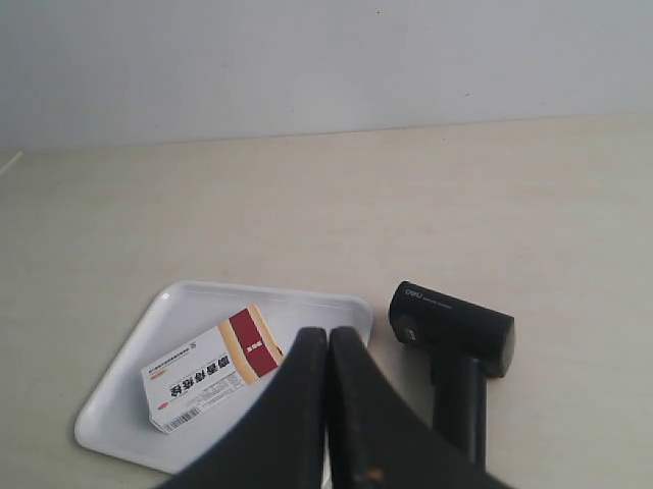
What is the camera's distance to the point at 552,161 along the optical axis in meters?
0.588

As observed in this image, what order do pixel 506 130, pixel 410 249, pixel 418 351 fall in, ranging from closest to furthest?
1. pixel 418 351
2. pixel 410 249
3. pixel 506 130

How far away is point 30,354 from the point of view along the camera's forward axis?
543mm

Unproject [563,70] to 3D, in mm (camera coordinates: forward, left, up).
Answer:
(603, -283, 183)

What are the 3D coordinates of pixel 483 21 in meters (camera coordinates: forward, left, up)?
(0.580, -0.181, 0.232)

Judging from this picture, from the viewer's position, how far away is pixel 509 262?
497mm

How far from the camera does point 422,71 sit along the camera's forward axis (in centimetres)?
64.1

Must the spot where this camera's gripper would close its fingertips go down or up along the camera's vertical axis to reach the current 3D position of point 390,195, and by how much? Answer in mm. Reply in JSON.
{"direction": "up", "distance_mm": 70}

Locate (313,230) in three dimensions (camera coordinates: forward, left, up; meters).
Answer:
(0.593, 0.014, -0.007)

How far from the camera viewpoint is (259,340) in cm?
44.0

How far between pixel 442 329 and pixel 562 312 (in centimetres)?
12.3

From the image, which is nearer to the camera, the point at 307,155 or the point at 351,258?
the point at 351,258

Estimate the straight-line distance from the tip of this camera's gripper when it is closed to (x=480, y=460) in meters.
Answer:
0.285

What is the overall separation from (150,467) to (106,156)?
0.548 meters

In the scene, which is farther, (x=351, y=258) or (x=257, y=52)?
(x=257, y=52)

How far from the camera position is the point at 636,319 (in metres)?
0.423

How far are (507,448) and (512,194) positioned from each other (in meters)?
0.287

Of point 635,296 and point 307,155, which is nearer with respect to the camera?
point 635,296

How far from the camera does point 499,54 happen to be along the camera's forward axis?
0.604 metres

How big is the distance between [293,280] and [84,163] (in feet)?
1.562

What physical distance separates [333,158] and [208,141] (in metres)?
0.224

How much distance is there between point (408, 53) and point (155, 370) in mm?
461

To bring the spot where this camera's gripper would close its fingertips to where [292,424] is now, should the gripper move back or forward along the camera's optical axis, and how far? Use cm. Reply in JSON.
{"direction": "back", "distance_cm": 4.4}

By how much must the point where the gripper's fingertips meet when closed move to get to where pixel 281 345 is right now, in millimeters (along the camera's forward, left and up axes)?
(361, 44, -82)

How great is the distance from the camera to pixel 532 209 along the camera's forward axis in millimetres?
542

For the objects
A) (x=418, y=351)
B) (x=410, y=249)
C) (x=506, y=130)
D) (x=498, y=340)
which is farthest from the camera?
(x=506, y=130)

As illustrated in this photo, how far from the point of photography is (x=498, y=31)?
1.917 ft
